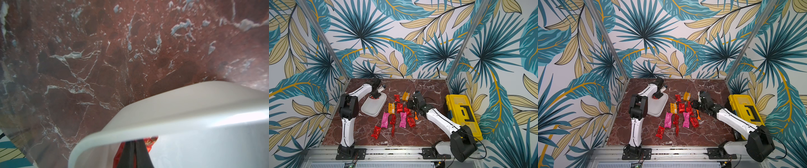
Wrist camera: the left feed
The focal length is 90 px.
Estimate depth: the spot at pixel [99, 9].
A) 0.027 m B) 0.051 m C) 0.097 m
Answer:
C
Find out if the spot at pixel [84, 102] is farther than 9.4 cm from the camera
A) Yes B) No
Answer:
A
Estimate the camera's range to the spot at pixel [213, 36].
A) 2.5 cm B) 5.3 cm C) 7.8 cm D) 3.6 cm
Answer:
C
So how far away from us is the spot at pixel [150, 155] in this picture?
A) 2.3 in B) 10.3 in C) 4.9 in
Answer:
C
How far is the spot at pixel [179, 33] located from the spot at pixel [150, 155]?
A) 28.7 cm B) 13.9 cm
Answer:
B
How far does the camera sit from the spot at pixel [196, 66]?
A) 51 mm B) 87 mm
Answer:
B
